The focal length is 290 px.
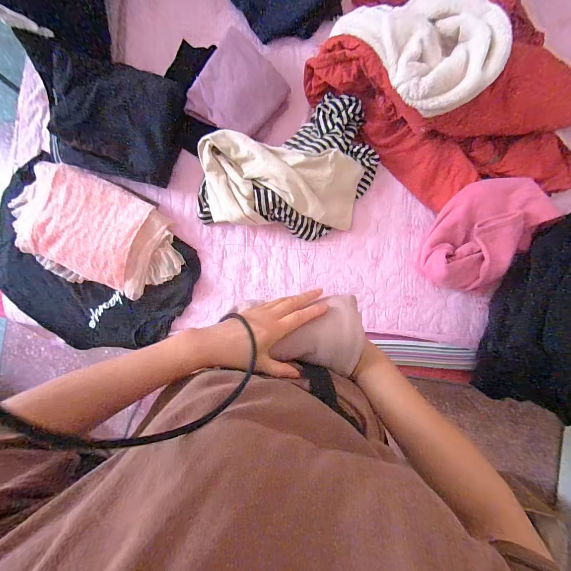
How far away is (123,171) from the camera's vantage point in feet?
2.594

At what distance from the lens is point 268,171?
716mm

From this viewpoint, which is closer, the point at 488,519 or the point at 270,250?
the point at 488,519

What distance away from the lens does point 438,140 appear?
0.730 metres

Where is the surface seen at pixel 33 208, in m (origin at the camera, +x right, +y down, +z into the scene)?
(-0.653, -0.199, 0.756)

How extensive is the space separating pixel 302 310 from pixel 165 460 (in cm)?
22.0

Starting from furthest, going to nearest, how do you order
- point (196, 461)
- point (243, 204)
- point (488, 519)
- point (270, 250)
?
point (270, 250)
point (243, 204)
point (488, 519)
point (196, 461)

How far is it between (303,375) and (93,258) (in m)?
0.671

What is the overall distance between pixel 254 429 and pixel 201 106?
31.72 inches

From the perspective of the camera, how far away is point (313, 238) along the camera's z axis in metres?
0.789

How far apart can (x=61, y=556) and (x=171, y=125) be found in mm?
880

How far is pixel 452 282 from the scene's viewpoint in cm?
73.5

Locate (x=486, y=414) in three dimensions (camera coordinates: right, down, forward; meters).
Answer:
(0.876, 0.564, 1.272)

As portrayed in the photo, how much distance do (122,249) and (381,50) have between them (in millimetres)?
749

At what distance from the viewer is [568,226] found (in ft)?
2.320

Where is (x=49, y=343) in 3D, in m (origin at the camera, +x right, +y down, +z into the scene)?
(-1.015, 0.251, 1.254)

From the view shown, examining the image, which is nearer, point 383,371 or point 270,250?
point 383,371

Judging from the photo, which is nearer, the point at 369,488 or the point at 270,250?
the point at 369,488

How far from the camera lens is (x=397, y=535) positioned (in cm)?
17.6

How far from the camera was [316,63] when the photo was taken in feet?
2.275

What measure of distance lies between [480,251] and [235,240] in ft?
2.030

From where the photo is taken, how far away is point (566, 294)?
707 millimetres

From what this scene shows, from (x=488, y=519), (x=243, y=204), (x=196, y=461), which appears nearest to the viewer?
(x=196, y=461)
